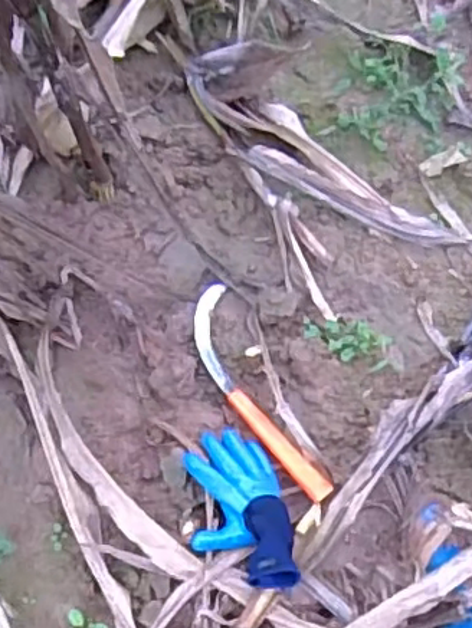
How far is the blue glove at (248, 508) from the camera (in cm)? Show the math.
Edge pixels: (230, 428), (255, 588)
Physical size ~ 22.0 cm
Apparent size = sqrt((255 - 230)**2 + (588 - 428)**2) = 162 px
Focal length ~ 800 px
Distance = focal length * physical size / apparent size = 800 * 22.0 / 162 = 108.6 cm
